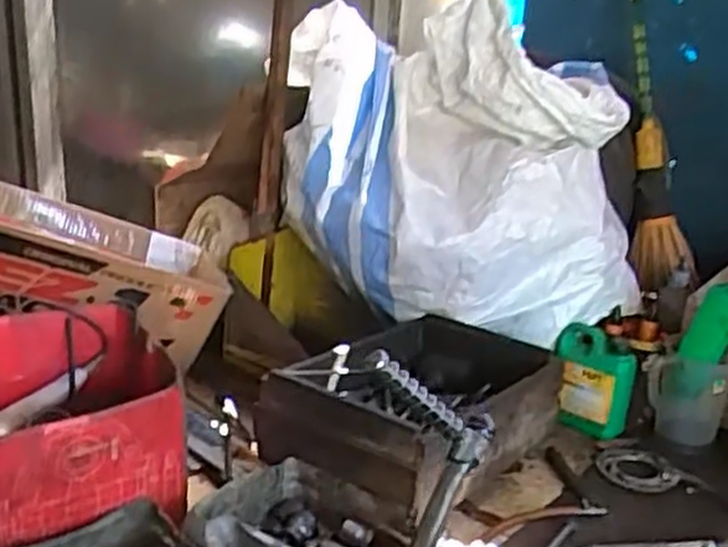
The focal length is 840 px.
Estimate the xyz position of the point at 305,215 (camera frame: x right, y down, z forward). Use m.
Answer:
(-0.103, -0.103, 1.499)

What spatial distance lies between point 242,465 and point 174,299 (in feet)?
1.036

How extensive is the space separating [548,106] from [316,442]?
0.672 metres

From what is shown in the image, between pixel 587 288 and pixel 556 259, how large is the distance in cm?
7.9

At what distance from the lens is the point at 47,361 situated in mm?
1210

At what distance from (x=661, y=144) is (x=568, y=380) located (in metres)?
0.608

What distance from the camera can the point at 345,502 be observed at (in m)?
1.099

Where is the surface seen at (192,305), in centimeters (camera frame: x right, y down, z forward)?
(-29.4, 5.5, 144.9)

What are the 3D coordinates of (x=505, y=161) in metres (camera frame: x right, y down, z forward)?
(0.238, -0.188, 1.425)

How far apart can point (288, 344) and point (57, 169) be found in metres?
0.519

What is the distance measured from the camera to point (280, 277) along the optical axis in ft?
5.679

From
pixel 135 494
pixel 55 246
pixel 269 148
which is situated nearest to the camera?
pixel 135 494

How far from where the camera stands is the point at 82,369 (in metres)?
1.215

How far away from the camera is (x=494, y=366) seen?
1.412 metres

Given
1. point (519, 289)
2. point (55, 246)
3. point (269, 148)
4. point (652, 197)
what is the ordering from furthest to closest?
point (652, 197) → point (269, 148) → point (519, 289) → point (55, 246)

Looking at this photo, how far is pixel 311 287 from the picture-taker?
1.747 metres

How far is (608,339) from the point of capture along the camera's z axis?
55.70 inches

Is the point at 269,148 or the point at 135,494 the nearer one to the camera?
the point at 135,494

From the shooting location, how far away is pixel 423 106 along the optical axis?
154.0 cm

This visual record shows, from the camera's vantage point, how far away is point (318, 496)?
1121 millimetres

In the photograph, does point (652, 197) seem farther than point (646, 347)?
Yes

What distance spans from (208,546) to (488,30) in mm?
990
